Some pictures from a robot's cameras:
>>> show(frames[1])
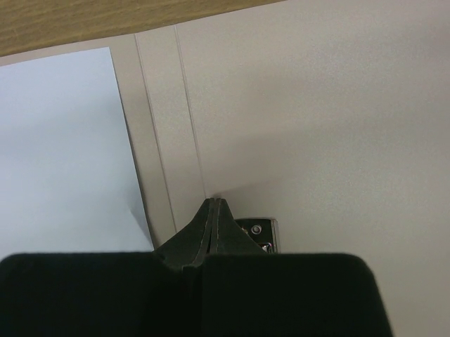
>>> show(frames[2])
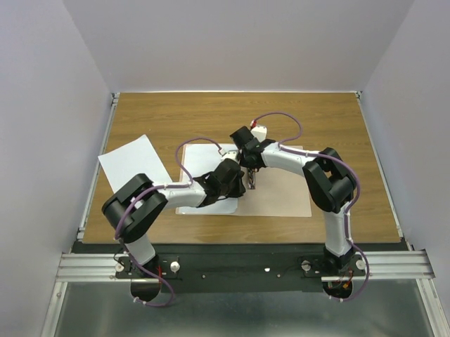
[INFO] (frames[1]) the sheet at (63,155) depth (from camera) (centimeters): 15
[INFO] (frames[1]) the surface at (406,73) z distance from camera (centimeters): 13
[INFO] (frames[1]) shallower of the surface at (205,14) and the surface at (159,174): surface at (205,14)
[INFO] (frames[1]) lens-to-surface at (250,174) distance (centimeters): 15
